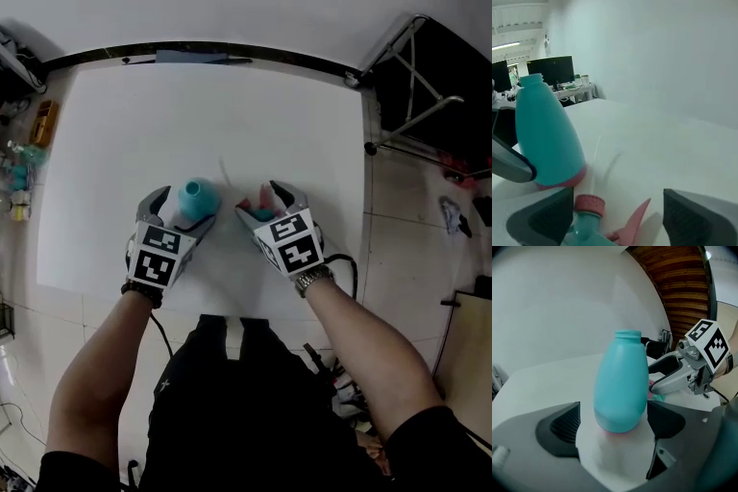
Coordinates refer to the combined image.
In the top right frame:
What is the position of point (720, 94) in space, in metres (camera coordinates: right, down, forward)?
(0.766, -0.217, 0.698)

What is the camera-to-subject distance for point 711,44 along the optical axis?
0.631 meters

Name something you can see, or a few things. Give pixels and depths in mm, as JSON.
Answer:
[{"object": "bottle", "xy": [545, 135], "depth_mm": 121}]

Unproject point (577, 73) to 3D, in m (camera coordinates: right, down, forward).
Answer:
(-0.672, -0.908, 2.065)

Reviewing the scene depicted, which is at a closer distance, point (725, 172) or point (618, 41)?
point (725, 172)

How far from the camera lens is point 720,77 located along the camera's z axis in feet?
2.172

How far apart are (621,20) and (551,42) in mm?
1801

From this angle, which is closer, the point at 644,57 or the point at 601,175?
the point at 601,175

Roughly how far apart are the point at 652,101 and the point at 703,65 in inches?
22.50

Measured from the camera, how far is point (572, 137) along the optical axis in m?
0.147

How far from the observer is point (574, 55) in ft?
6.430

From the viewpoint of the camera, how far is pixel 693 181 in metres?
0.129

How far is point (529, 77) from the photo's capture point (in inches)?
4.40

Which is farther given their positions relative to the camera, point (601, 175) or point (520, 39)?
point (520, 39)

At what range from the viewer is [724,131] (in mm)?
228

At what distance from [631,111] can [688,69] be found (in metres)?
0.776

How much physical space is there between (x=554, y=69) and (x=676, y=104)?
149.5 cm

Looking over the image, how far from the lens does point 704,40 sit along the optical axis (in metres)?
0.653
